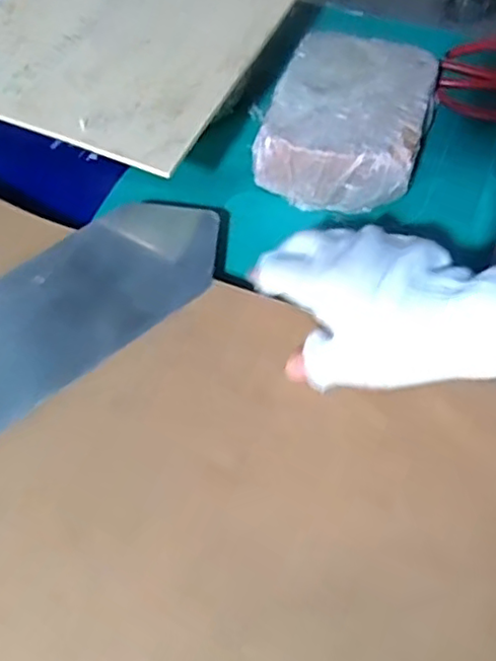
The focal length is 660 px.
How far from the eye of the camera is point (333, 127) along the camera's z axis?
18.60 inches

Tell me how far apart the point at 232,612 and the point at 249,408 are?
0.11m

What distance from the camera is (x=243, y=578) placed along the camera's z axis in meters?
0.36

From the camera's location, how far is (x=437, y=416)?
0.40m

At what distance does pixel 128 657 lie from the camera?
34.7 centimetres

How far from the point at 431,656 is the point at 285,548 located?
8.5cm

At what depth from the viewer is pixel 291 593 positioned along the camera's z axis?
357 mm

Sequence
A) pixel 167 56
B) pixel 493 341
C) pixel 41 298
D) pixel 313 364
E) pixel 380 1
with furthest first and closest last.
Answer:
1. pixel 380 1
2. pixel 167 56
3. pixel 41 298
4. pixel 313 364
5. pixel 493 341

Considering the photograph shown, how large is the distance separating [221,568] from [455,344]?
17.1cm

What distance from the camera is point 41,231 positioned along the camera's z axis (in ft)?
1.57

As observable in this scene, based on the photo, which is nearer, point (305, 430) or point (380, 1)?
point (305, 430)

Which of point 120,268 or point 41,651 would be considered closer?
point 41,651

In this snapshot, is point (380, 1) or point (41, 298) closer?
point (41, 298)

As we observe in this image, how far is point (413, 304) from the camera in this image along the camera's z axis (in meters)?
0.36

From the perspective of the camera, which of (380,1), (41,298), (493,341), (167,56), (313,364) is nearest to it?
(493,341)

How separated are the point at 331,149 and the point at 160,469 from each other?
246mm

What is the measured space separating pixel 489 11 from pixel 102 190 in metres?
1.56

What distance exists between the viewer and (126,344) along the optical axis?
430mm

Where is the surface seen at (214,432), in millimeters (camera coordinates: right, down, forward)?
(-20, 60, 402)

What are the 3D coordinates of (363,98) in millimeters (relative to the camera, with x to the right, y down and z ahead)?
(87, -175, 486)

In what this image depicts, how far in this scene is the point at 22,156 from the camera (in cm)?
55.2

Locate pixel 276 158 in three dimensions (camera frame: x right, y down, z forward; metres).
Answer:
(0.021, -0.128, 0.482)

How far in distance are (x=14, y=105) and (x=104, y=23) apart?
107mm
